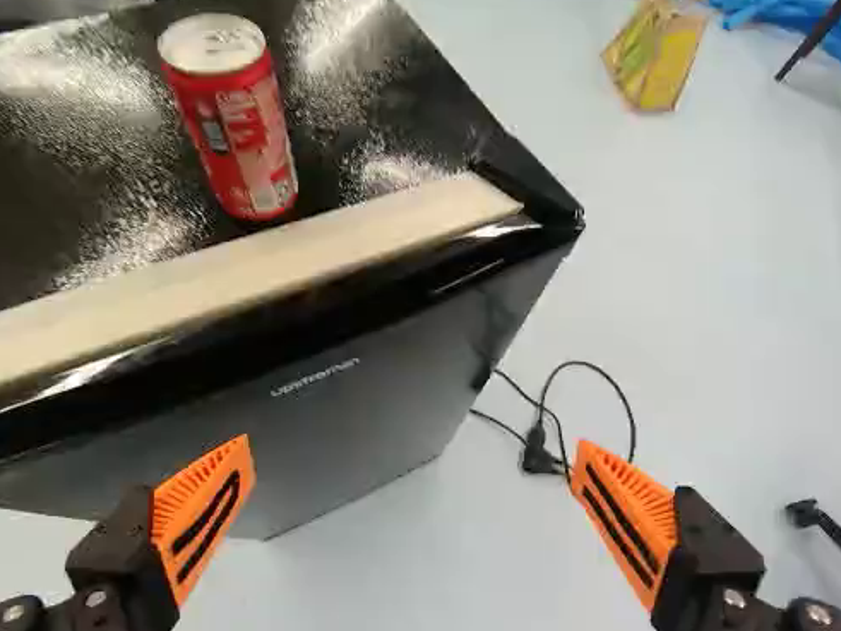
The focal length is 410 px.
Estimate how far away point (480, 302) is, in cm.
35.4
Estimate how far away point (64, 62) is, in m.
0.361
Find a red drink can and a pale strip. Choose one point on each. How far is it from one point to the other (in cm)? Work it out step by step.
Red drink can: at (242, 129), depth ≈ 23.3 cm
Pale strip: at (208, 294), depth ≈ 27.1 cm
Difference in the image plane ≈ 9.6 cm
Depth difference = 27.1 - 23.3 = 3.8 cm
Distance = √(difference in the image plane² + depth difference²) = √(9.6² + 3.8²) = 10.3 cm
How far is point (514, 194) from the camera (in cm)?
32.3
